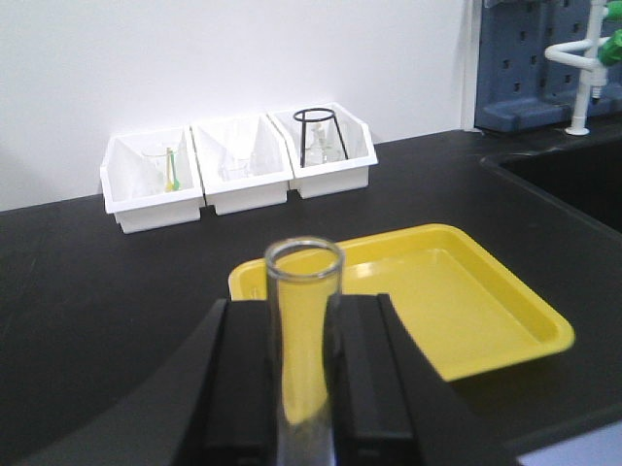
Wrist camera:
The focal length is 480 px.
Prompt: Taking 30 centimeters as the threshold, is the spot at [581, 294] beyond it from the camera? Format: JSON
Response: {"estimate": true}

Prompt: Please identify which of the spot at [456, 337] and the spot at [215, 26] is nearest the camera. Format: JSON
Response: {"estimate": "spot at [456, 337]"}

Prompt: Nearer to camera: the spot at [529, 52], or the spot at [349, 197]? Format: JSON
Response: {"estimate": "spot at [349, 197]"}

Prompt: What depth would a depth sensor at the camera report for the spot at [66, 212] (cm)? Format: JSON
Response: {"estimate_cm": 93.5}

